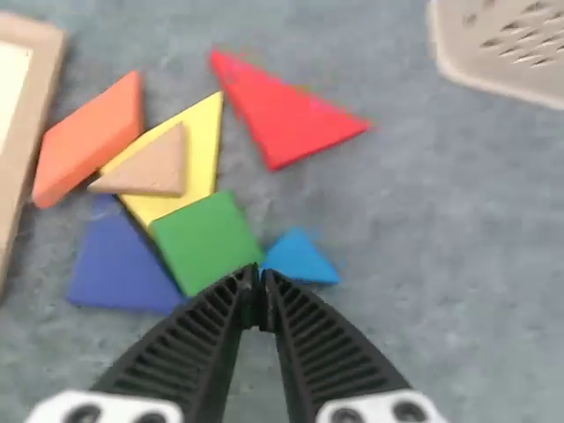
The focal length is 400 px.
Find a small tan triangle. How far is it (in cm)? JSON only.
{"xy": [149, 167], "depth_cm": 16.7}
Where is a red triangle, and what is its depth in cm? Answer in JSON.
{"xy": [282, 110], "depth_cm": 21.1}
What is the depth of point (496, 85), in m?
0.290
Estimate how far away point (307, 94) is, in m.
0.223
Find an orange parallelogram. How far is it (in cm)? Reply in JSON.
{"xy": [88, 137], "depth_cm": 16.4}
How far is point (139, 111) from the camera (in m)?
0.178
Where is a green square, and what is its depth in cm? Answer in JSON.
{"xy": [204, 239], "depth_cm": 17.0}
